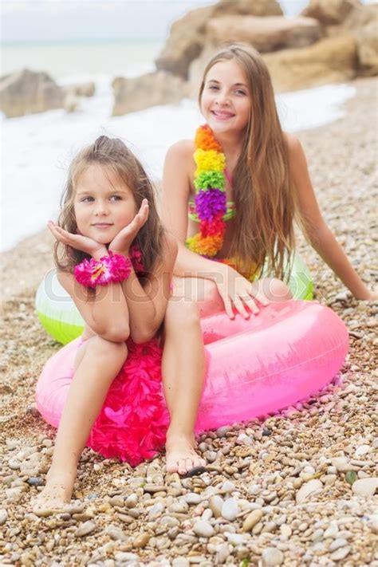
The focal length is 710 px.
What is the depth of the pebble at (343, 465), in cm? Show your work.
Edges: (331, 461), (356, 470)
Real size ≈ 10.1 cm
Size in the image = √((356 - 331)² + (470 - 461)²) = 27 px
Depth = focal length × real size / size in the image = 710 × 10.1 / 27 = 265.6 cm
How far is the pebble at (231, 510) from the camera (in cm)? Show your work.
Edges: (230, 497), (230, 521)
Real size ≈ 8.2 cm
Size in the image = 521 - 497 = 24 px
Depth = focal length × real size / size in the image = 710 × 8.2 / 24 = 242.6 cm
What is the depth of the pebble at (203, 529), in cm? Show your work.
Edges: (193, 530), (214, 530)
Real size ≈ 7.1 cm
Size in the image = 214 - 193 = 21 px
Depth = focal length × real size / size in the image = 710 × 7.1 / 21 = 240.0 cm
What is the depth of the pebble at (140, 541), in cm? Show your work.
Edges: (133, 547), (149, 535)
Real size ≈ 6.9 cm
Size in the image = √((149 - 133)² + (547 - 535)²) = 20 px
Depth = focal length × real size / size in the image = 710 × 6.9 / 20 = 244.9 cm
